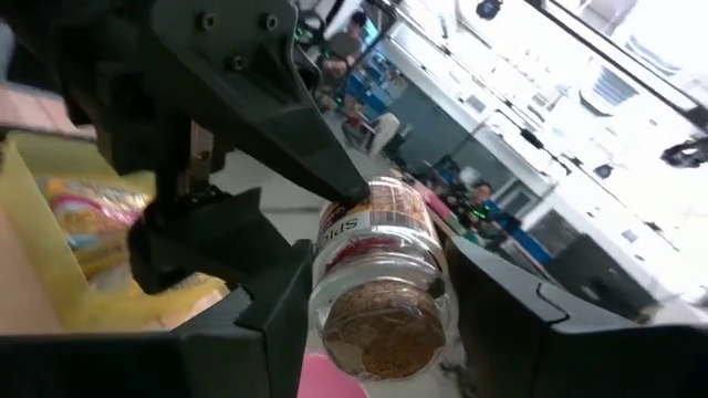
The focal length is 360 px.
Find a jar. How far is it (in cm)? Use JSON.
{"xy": [382, 299], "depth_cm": 7.9}
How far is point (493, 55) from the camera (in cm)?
429.1
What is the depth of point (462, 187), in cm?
447.9
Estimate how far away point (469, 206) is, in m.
4.224
